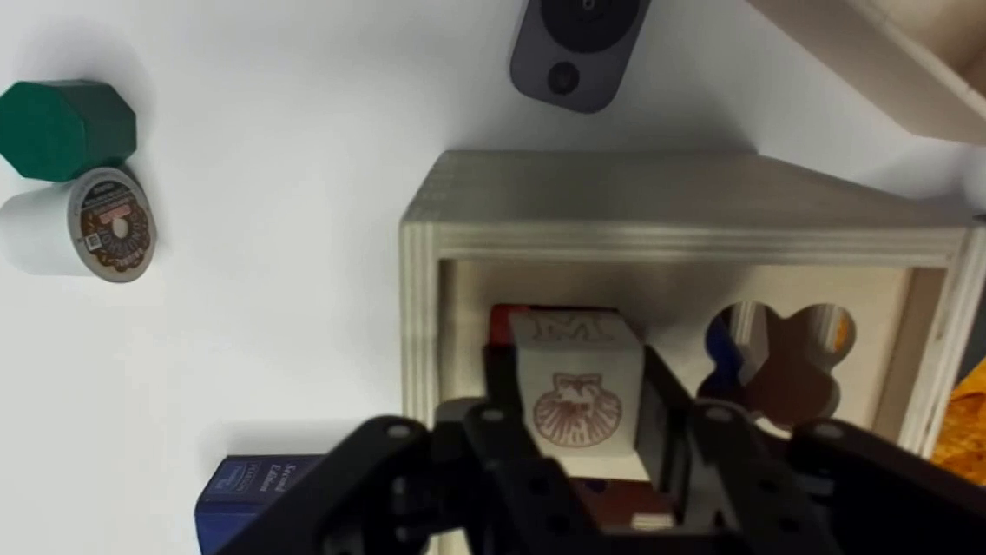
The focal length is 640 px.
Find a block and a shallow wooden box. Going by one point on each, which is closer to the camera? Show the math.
Block: at (64, 120), depth ≈ 25.0 cm
Shallow wooden box: at (658, 235), depth ≈ 14.8 cm
Depths: 14.8 < 25.0
Closer: shallow wooden box
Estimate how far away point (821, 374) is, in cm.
17.4
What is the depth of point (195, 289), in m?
0.32
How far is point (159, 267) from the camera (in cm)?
31.2
